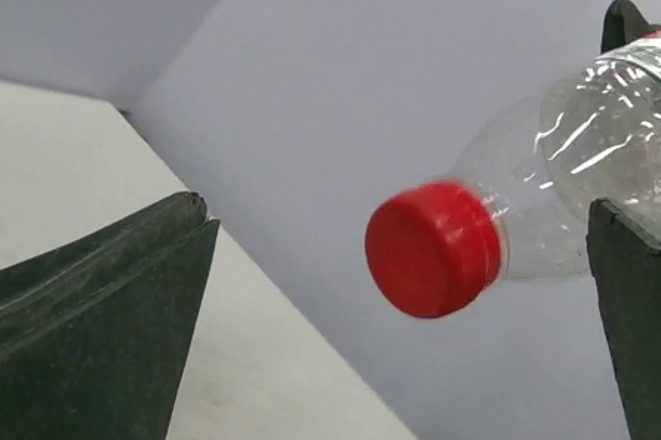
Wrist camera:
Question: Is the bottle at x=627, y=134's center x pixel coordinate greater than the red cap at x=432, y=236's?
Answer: yes

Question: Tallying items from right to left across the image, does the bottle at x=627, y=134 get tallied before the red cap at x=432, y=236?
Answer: yes

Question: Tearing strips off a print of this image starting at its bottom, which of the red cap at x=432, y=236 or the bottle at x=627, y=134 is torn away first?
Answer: the red cap

